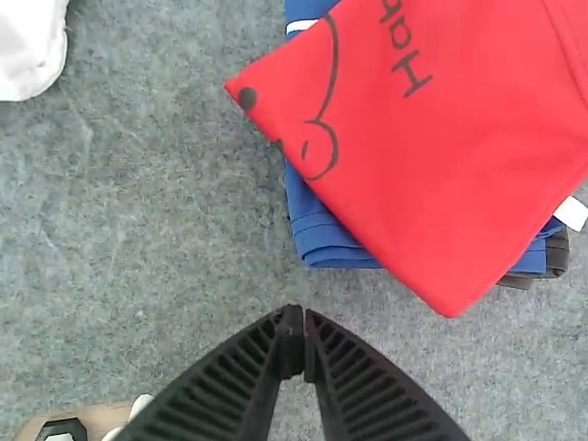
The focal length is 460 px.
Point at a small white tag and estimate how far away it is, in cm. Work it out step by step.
Location: (573, 211)
Opposite edges: (561, 204), (584, 222)
Size in pixels = sqrt((584 - 561)**2 + (222 - 204)**2) = 29 px
Actual size ~ 1.5 cm
Distance = focal length * actual size / size in pixels = 460 * 1.5 / 29 = 23.8 cm
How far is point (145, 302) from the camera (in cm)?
22.5
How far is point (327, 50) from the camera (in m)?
0.199
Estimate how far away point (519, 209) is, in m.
0.215
